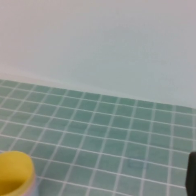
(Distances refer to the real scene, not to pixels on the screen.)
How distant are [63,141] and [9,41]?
0.307 metres

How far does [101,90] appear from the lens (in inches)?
26.28

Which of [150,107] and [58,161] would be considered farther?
[150,107]

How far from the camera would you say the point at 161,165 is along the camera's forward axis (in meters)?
0.496

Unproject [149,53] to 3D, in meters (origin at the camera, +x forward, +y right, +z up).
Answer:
(0.558, 0.116, 0.102)

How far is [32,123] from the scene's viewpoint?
0.593 meters

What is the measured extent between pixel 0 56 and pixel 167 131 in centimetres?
49.1

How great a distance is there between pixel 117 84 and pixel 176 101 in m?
0.155

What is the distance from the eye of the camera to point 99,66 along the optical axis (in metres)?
0.622

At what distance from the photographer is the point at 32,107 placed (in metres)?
0.635

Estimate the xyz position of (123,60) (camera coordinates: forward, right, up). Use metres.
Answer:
(0.590, 0.061, 0.091)

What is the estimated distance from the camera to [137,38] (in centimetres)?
54.3

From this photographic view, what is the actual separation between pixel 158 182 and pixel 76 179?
15.8 centimetres

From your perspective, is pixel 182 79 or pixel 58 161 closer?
pixel 58 161

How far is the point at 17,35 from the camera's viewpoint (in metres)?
0.637

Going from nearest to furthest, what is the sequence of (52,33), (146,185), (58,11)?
1. (146,185)
2. (58,11)
3. (52,33)

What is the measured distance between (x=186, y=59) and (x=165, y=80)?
73 mm

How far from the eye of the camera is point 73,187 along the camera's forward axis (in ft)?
1.522

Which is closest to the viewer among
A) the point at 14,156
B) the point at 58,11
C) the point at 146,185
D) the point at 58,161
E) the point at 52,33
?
the point at 14,156

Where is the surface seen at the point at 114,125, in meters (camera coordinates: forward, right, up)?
(0.583, 0.039, -0.065)

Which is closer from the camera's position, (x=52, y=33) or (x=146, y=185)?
(x=146, y=185)

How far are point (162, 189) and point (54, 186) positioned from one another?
7.96 inches

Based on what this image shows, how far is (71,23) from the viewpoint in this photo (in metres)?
0.569
